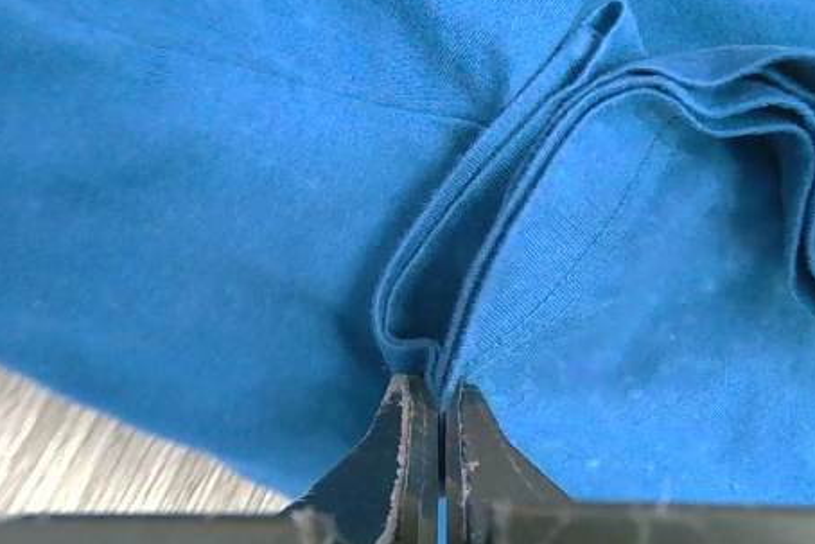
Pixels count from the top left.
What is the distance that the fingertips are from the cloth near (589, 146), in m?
About 0.061 metres from the cloth near (589, 146).
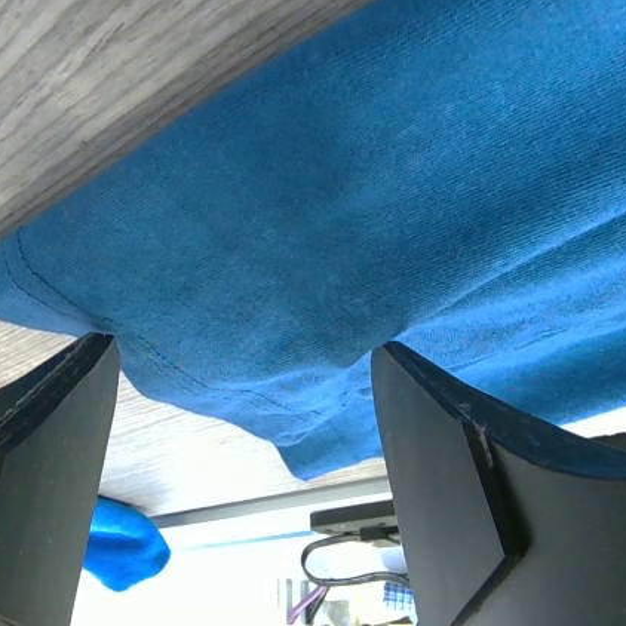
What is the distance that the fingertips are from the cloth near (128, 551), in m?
About 0.290 metres from the cloth near (128, 551).
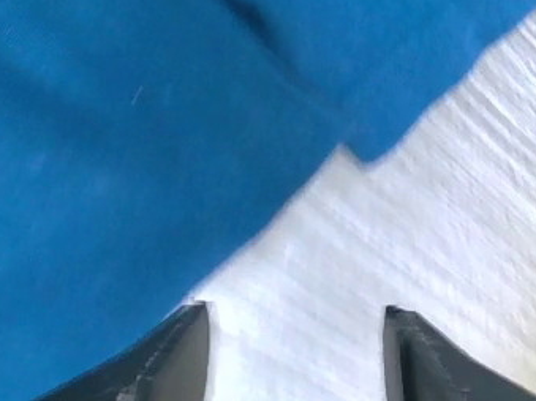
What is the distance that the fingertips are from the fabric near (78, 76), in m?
About 0.084 metres from the fabric near (78, 76).
